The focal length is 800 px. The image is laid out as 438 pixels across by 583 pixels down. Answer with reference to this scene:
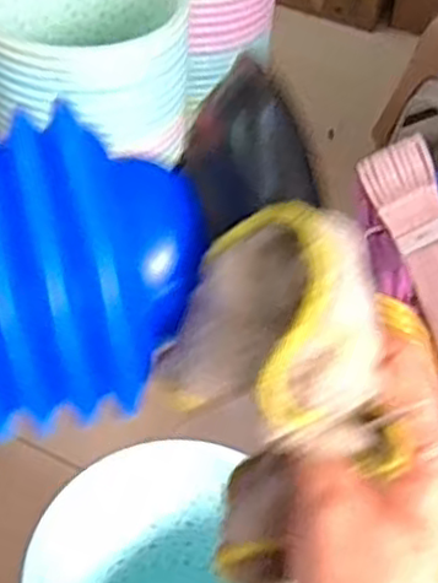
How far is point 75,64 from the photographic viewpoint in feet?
3.269

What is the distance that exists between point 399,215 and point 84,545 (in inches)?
18.36

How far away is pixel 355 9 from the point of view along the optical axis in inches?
72.48

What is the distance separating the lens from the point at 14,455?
108.2 cm

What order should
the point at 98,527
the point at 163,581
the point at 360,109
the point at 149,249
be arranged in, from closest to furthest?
the point at 149,249 < the point at 98,527 < the point at 163,581 < the point at 360,109

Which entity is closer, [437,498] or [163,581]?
[437,498]

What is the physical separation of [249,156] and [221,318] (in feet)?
0.220

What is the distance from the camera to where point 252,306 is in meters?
0.274

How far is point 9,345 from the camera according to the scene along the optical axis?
262 millimetres

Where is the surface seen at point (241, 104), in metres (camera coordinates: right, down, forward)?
(0.009, -0.072, 0.310)

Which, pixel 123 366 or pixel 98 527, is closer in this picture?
pixel 123 366

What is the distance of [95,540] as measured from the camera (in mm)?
718

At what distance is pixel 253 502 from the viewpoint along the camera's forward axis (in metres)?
0.311

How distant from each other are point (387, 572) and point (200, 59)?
0.982 metres

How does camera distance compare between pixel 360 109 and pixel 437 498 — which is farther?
pixel 360 109

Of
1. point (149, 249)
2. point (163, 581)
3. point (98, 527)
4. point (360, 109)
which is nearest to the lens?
point (149, 249)

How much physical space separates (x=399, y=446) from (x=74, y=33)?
969 mm

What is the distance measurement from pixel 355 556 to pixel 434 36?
118.7 centimetres

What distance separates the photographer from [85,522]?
2.252 feet

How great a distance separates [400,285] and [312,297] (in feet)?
1.926

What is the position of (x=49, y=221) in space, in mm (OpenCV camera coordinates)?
(-55, -22, 261)

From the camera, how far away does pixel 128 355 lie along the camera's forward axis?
0.283 m

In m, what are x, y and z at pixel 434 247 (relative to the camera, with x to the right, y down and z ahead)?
(0.235, -0.048, 0.869)
